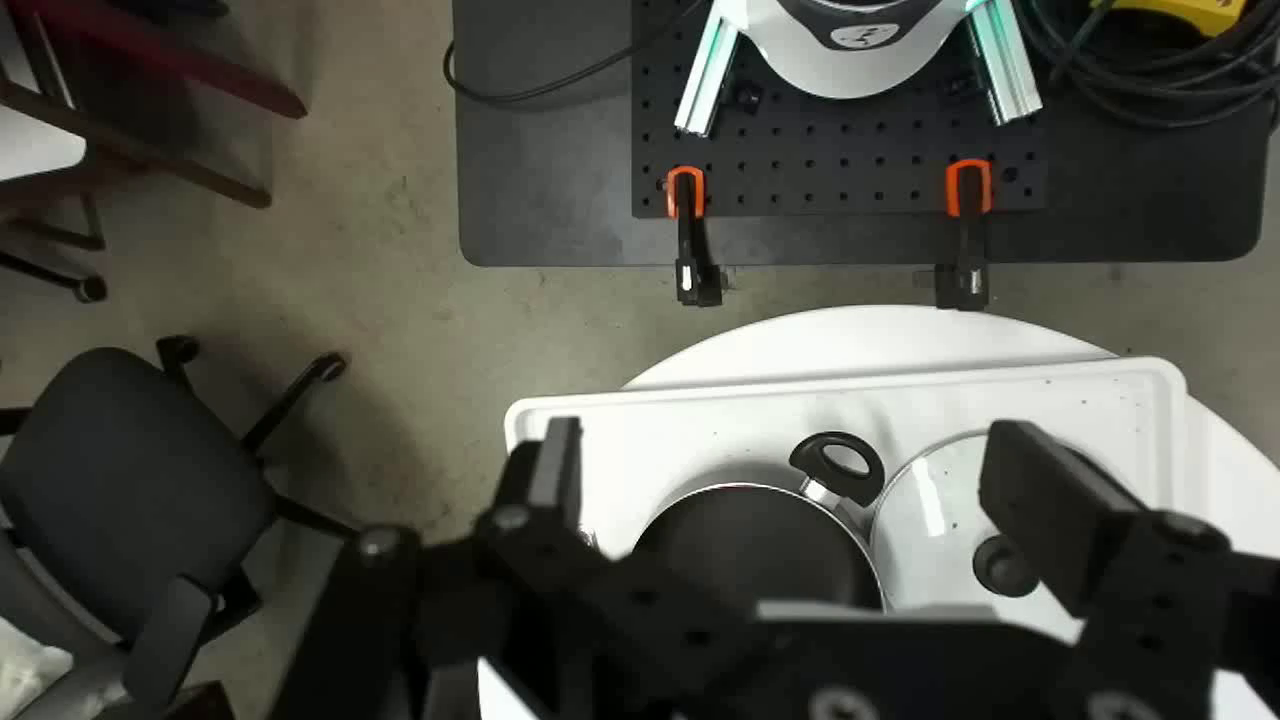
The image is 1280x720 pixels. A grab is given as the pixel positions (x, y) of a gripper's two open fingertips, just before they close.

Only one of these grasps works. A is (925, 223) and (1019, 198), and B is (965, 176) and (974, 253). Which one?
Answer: A

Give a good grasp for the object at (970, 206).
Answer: [[942, 239], [996, 233]]

